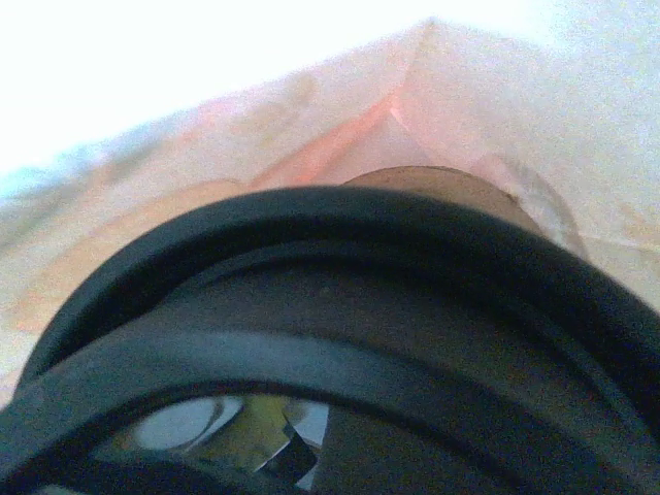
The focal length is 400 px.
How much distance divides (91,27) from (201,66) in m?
0.044

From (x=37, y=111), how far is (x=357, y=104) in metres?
0.124

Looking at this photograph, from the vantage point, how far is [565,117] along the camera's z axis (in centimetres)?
14.7

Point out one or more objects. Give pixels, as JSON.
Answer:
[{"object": "takeout coffee", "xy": [428, 180]}]

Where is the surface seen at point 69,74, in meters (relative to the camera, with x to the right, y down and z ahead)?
(-0.101, -0.065, 0.153)

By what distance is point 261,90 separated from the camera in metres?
0.151

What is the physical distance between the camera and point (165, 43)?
0.493 feet

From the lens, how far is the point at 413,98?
14.9 cm

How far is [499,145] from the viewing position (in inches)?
5.90

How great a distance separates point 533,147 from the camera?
0.490ft

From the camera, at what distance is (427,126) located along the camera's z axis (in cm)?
15.0

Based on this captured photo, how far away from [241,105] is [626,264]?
158mm

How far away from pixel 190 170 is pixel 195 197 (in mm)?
10

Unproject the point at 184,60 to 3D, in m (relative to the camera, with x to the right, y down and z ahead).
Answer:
(-0.057, -0.069, 0.151)

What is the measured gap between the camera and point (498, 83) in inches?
5.79
